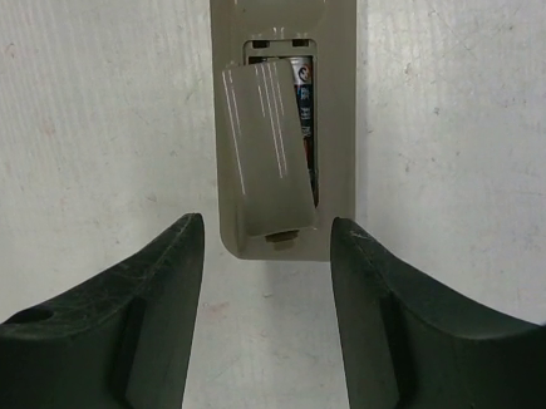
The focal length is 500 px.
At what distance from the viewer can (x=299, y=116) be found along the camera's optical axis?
6.24 inches

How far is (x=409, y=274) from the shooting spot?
0.099m

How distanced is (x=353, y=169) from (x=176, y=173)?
0.230 ft

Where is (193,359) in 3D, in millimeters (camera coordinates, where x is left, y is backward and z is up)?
(34, -217, -66)

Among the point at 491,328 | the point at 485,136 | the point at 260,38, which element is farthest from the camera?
the point at 485,136

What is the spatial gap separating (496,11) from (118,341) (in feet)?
0.521

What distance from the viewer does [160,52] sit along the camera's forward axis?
18.2cm

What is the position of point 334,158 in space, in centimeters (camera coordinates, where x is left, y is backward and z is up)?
(-2.1, -16.5, 1.6)

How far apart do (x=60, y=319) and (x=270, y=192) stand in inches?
3.88

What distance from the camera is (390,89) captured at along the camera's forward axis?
0.573 feet

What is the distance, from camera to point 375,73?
0.570 ft

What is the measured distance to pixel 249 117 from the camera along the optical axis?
0.160m

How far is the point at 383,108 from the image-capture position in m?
0.177

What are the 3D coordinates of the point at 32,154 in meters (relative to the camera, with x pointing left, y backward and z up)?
(0.099, -0.201, 0.020)

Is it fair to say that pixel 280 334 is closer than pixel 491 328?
No

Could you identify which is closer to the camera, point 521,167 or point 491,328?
point 491,328

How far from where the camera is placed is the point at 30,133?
199 mm

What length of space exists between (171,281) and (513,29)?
0.141 meters

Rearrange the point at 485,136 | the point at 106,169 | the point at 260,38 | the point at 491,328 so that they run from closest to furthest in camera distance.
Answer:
the point at 491,328 < the point at 260,38 < the point at 485,136 < the point at 106,169

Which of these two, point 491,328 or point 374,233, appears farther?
point 374,233

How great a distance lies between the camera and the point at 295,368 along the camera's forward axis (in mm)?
211

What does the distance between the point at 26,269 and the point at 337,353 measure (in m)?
0.137

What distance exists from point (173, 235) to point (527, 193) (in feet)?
0.424
